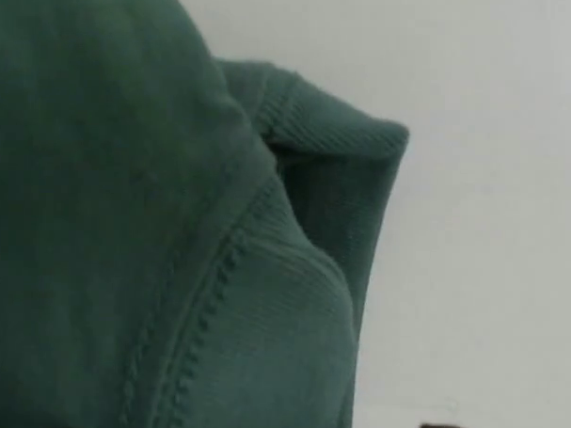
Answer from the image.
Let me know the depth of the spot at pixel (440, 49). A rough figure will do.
Close to 15 cm.
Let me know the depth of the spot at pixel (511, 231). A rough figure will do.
Close to 15 cm.
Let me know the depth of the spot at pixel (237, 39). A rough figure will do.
Close to 15 cm.
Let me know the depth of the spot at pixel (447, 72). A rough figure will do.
Close to 15 cm.
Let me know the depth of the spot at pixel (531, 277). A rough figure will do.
Close to 15 cm.
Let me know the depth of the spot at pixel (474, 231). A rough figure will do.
Close to 15 cm.
